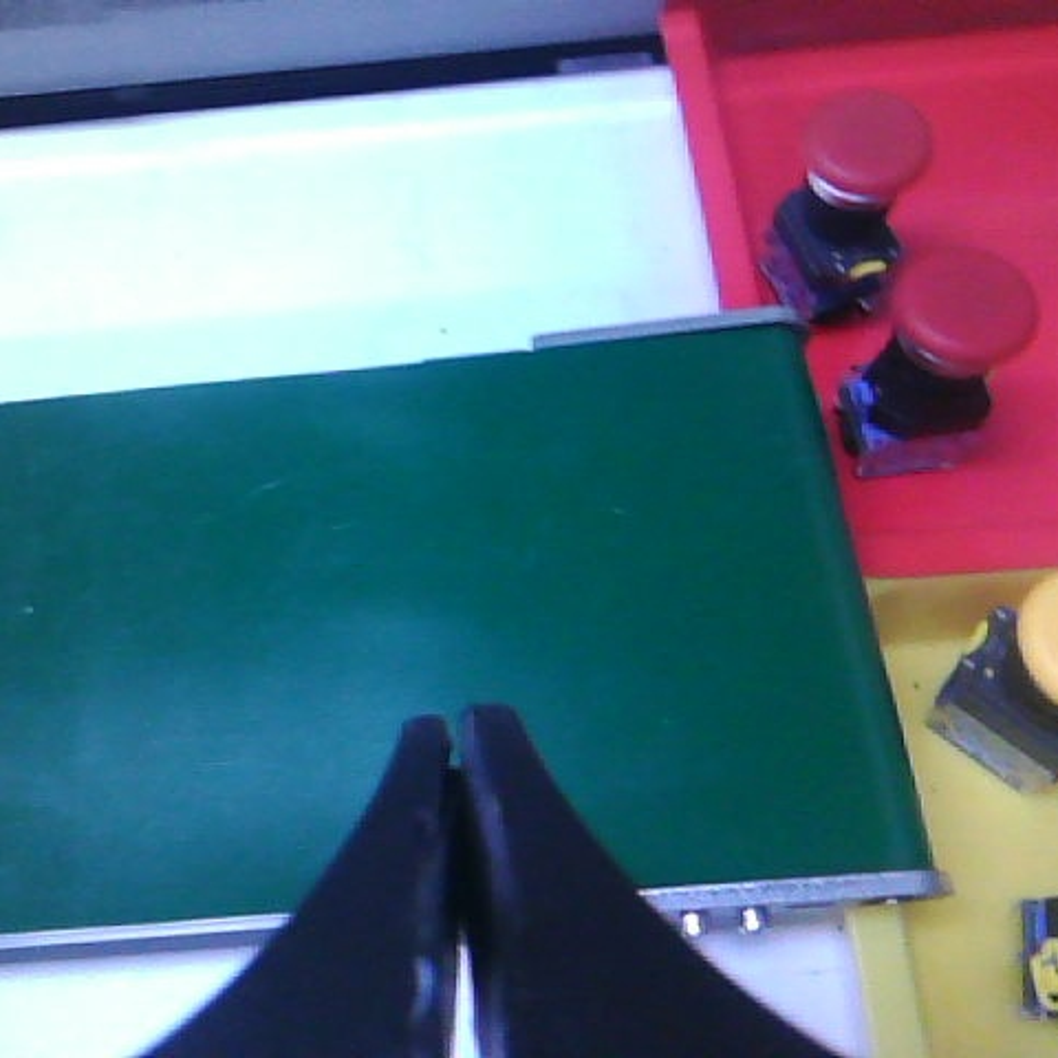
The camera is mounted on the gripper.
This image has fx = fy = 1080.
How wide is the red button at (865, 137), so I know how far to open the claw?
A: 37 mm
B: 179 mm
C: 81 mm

A

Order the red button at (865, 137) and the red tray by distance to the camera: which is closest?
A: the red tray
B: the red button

B

